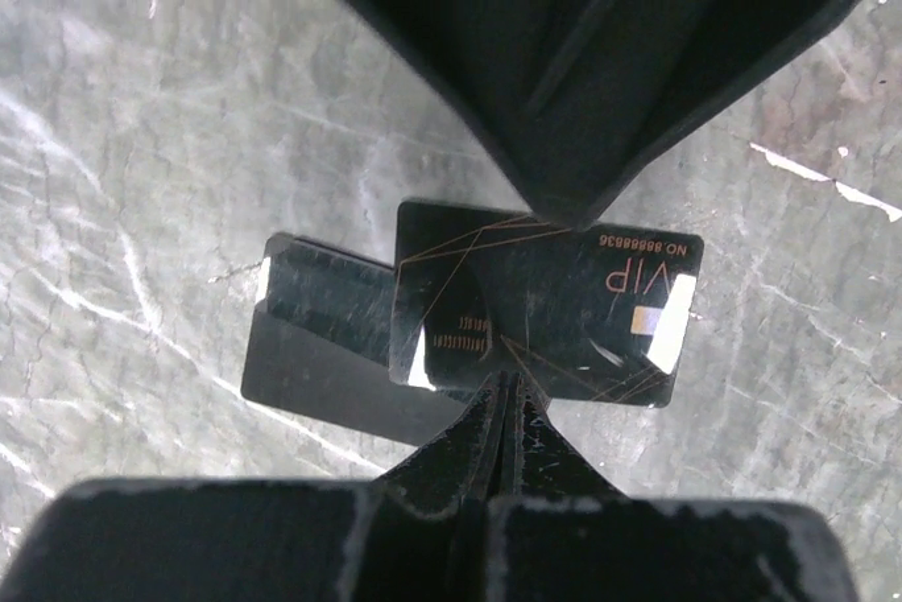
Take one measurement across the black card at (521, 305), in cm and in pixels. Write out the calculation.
True span ≈ 8.6 cm
Edge pixels: (396, 291), (686, 325)
Apparent span = √((686 - 396)² + (325 - 291)²) = 292 px
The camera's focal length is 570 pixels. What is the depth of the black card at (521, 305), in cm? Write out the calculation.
Distance = focal length × true span / apparent span = 570 × 8.6 / 292 = 16.8 cm
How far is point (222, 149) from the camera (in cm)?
14.8
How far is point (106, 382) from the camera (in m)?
0.17
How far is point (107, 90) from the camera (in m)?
0.14
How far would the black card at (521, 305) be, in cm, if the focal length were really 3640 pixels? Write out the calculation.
Distance = focal length × true span / apparent span = 3640 × 8.6 / 292 = 107.2 cm
